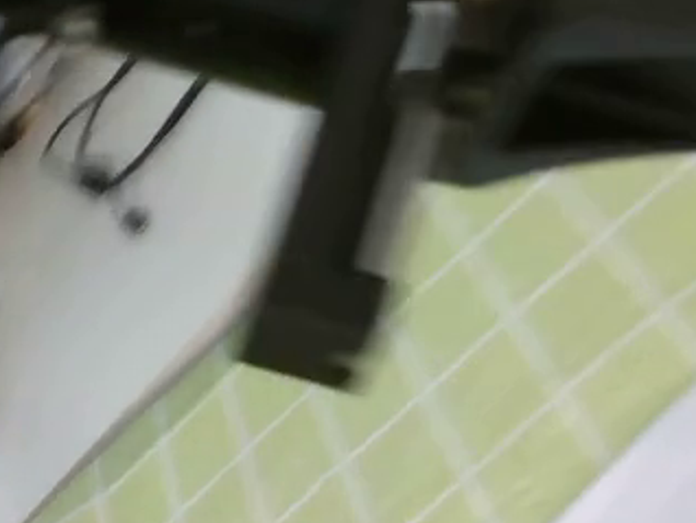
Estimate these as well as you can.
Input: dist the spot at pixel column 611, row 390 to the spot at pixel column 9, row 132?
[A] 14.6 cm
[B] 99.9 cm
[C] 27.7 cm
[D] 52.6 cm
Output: D
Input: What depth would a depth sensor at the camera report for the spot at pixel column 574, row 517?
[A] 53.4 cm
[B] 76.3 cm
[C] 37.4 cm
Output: C
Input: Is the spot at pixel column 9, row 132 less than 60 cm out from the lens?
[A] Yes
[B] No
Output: B
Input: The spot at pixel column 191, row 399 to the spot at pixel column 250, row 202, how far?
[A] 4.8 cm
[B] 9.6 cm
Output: B
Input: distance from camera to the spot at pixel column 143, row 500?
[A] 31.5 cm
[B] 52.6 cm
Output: B
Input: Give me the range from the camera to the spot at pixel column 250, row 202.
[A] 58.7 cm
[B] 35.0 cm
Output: A
